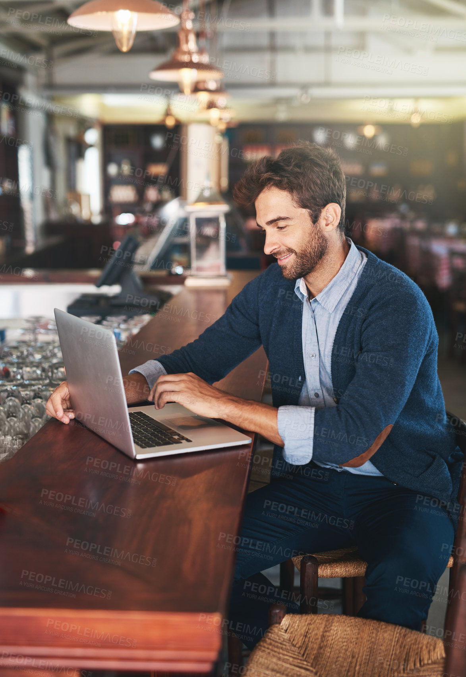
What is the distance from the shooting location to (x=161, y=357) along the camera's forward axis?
6.49 ft

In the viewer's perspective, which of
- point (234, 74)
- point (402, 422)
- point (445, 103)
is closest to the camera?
point (402, 422)

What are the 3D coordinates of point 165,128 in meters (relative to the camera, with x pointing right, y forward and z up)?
(-1.60, 15.13, 4.93)

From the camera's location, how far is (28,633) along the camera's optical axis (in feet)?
2.96

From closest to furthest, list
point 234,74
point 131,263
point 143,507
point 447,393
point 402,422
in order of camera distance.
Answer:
point 143,507
point 402,422
point 131,263
point 447,393
point 234,74

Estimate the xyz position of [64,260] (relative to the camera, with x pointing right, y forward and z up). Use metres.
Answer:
(-2.59, 9.91, 1.21)

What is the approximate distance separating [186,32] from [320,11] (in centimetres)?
647

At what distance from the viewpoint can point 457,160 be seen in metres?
15.3

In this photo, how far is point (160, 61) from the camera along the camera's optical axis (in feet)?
38.7

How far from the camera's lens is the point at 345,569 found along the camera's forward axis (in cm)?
170

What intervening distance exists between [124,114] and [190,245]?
1217cm

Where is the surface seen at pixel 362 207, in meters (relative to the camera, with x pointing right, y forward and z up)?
(3.21, 15.88, 3.24)

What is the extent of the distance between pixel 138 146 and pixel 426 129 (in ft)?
22.8

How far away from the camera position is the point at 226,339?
2096mm

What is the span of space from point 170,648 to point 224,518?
287 millimetres

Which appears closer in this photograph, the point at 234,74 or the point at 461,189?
the point at 234,74

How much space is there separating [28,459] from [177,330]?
138 cm

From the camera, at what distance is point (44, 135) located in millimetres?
11109

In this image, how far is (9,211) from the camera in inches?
377

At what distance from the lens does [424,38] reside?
11.2 meters

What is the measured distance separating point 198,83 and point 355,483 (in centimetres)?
353

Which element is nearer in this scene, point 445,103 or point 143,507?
point 143,507
